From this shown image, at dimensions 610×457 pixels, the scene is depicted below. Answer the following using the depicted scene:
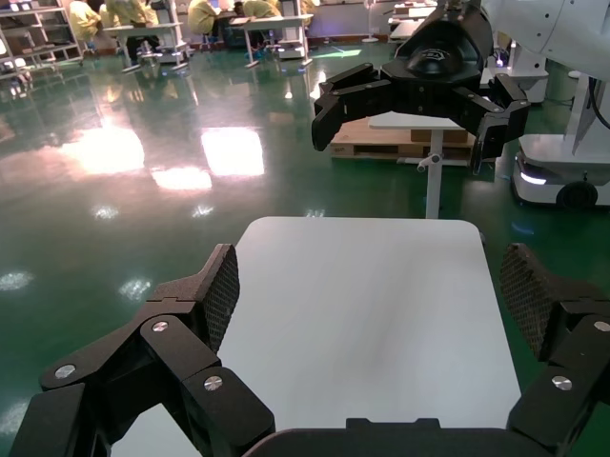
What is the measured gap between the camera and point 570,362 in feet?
0.28

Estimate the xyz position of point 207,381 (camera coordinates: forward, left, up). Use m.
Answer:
(0.088, 0.020, -0.032)

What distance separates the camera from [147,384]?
10.5 centimetres

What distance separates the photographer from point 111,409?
3.97 inches

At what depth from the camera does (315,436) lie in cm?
7.1

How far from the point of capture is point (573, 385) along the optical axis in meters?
0.08

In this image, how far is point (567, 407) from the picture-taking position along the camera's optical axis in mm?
74

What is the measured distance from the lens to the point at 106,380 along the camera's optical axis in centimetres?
9.9

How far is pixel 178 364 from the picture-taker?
94 millimetres

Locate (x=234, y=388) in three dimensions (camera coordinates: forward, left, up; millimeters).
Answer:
(86, 14, -33)

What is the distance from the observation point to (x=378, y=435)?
0.231ft

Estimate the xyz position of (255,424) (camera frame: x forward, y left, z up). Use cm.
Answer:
(7.7, 0.9, -3.6)
